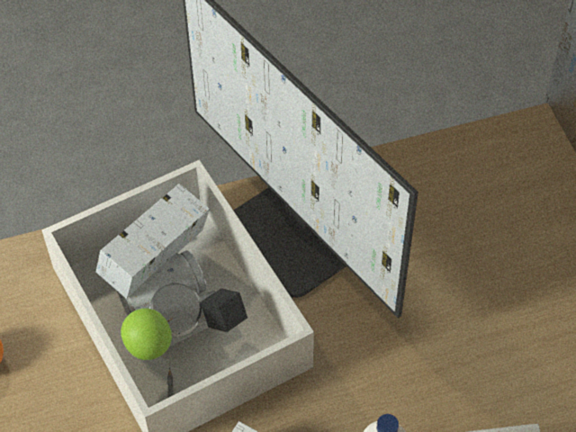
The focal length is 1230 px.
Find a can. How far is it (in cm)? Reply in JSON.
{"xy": [177, 307], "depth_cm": 203.1}
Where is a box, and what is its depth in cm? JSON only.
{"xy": [152, 240], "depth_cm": 203.9}
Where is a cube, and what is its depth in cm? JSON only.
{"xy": [223, 310], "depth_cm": 201.0}
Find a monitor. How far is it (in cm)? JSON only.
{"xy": [300, 166], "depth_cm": 201.3}
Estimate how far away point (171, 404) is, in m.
1.907
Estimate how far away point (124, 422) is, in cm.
201.9
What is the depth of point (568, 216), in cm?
224.6
